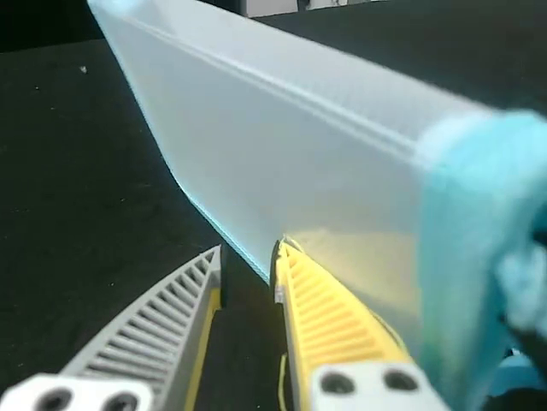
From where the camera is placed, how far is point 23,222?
258 millimetres

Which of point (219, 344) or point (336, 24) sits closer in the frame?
point (219, 344)

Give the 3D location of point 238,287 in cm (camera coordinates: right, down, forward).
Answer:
(-1.5, 5.0, 22.5)

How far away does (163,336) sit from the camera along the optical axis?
0.094 metres

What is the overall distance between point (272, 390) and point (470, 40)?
0.415 metres

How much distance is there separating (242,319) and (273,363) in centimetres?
2.9

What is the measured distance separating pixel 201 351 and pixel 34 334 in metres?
0.148

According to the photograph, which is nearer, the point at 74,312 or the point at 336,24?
the point at 74,312

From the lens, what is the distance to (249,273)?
228 millimetres

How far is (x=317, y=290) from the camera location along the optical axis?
4.29 inches

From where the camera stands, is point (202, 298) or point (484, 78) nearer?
point (202, 298)

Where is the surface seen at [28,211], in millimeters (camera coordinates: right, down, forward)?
(-160, 7, 265)

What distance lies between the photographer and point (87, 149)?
30.8 centimetres

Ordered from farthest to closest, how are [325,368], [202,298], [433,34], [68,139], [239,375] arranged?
1. [433,34]
2. [68,139]
3. [239,375]
4. [202,298]
5. [325,368]

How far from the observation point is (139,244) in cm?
24.7

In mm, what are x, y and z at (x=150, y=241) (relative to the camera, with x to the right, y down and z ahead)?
(-72, 26, 248)

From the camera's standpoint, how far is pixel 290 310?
10.4 cm

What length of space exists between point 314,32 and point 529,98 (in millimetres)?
224

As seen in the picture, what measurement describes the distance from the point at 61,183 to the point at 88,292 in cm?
9.9

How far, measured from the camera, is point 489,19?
0.455 meters

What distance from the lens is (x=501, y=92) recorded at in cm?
35.8

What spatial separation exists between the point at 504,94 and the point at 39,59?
17.86 inches

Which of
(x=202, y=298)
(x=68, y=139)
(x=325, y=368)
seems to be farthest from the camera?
(x=68, y=139)
